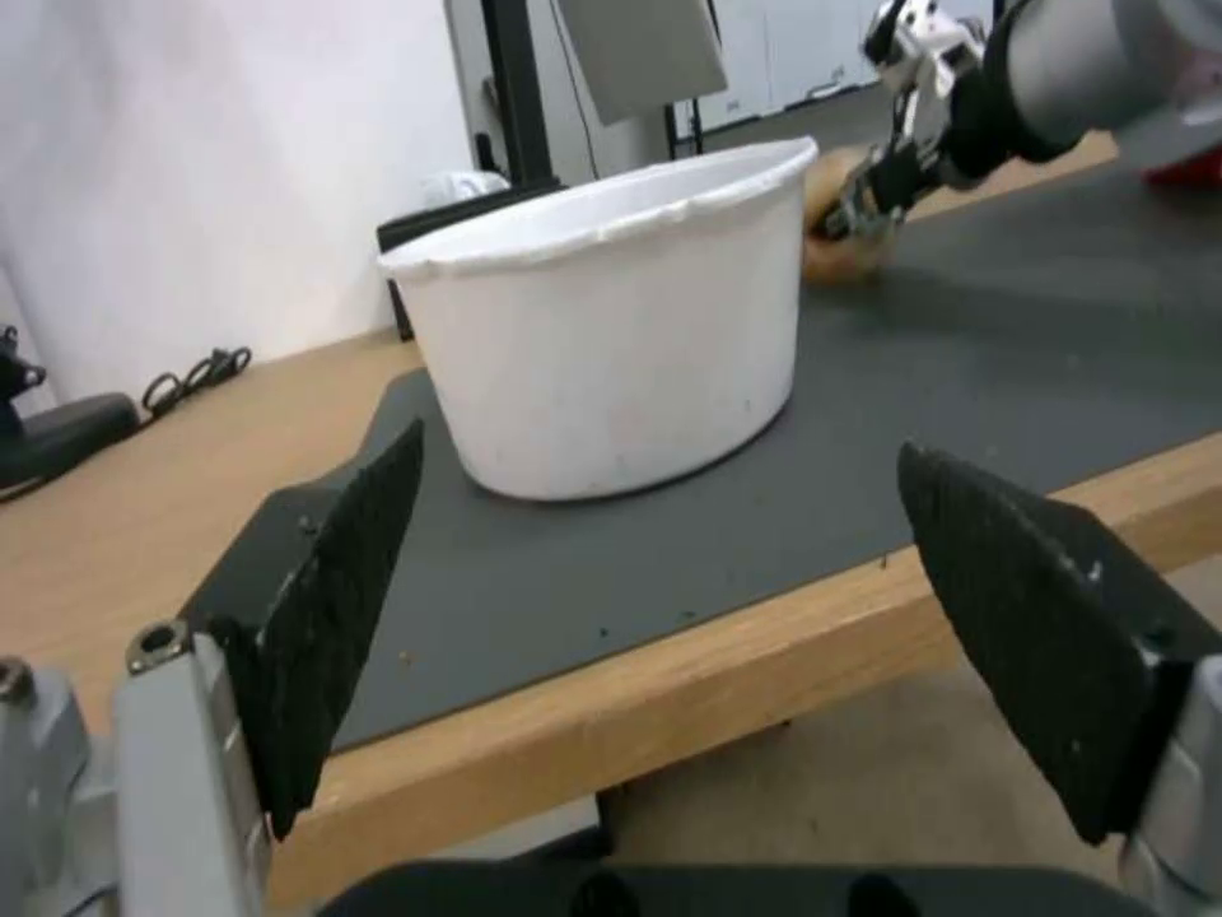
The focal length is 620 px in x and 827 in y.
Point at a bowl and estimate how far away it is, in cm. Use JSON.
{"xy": [611, 333], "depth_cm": 24.3}
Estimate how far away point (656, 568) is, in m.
0.24
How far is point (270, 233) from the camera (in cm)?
73.7
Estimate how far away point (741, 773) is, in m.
1.17
